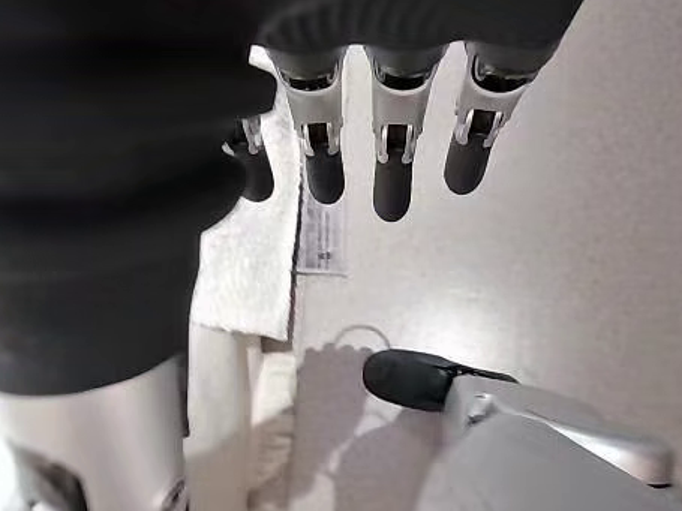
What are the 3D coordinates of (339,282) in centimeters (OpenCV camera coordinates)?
(-0.2, 3.4, 59.1)

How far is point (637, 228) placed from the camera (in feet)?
1.93

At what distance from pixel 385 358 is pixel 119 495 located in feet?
1.52

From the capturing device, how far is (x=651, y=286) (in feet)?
1.88

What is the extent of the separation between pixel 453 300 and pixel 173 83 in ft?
1.82

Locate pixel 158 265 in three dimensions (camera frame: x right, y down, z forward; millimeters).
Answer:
(-30, 2, 77)

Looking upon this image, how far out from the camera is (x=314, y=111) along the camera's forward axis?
0.521ft

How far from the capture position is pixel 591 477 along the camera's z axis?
0.548 feet

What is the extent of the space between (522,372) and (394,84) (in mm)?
502

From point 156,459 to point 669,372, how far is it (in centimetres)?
62.3

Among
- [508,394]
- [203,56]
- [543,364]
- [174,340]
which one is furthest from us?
[543,364]

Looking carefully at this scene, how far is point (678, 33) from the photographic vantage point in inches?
24.77

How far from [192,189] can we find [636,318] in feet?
2.04

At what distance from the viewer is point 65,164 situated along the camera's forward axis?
0.05m

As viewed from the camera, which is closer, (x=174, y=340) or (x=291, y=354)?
(x=174, y=340)

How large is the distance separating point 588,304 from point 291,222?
1.204 feet

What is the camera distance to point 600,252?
0.59m

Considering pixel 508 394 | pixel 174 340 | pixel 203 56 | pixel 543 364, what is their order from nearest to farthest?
pixel 203 56, pixel 174 340, pixel 508 394, pixel 543 364

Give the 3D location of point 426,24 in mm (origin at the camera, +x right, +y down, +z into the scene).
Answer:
(13, -35, 78)

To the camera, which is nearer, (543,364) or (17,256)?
(17,256)

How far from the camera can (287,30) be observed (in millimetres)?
77

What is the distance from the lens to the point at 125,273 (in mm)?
74

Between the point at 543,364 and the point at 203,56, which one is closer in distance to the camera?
the point at 203,56
